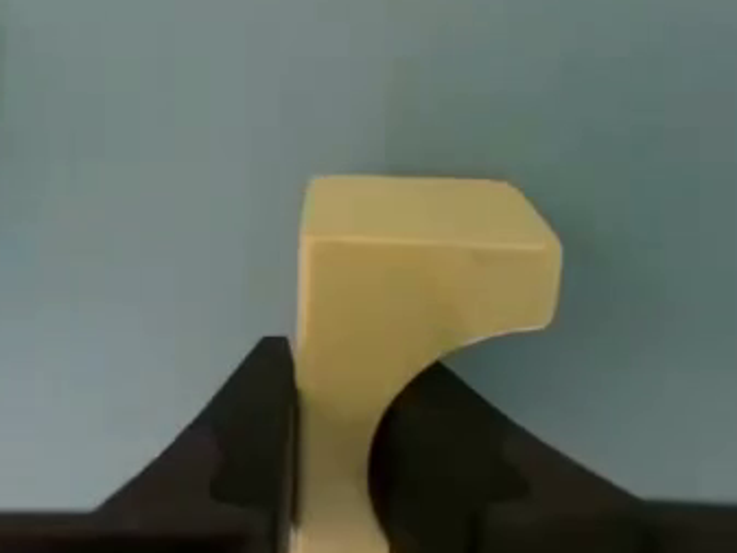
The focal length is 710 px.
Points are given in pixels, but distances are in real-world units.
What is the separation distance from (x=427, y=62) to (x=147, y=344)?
0.086 metres

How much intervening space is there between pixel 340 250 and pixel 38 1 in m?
0.090

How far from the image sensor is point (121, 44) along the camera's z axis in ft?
0.422

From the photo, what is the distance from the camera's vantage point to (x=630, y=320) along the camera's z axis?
0.123m

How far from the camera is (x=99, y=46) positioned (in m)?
0.130

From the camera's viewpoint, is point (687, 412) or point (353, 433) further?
point (687, 412)

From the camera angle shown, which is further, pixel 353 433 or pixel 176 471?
pixel 353 433

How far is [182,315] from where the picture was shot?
148mm

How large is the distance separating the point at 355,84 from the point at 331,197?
0.026m

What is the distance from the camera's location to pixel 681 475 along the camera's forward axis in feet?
0.429

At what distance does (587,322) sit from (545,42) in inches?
1.81

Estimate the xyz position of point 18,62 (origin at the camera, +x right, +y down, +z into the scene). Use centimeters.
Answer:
(-7.3, -4.5, 13.6)

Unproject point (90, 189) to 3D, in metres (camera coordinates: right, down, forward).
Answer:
(-0.059, -0.019, 0.143)

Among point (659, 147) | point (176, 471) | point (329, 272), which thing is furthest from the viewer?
point (659, 147)

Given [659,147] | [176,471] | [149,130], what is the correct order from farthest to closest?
[149,130] > [659,147] > [176,471]

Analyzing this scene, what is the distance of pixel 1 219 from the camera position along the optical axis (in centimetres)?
15.3

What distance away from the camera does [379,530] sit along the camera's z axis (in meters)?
0.101

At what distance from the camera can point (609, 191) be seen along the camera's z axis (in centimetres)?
11.6

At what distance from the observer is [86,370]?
16.2 cm

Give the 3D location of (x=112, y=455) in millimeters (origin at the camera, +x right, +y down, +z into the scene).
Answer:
(-63, 45, 170)

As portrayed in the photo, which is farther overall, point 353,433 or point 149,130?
point 149,130
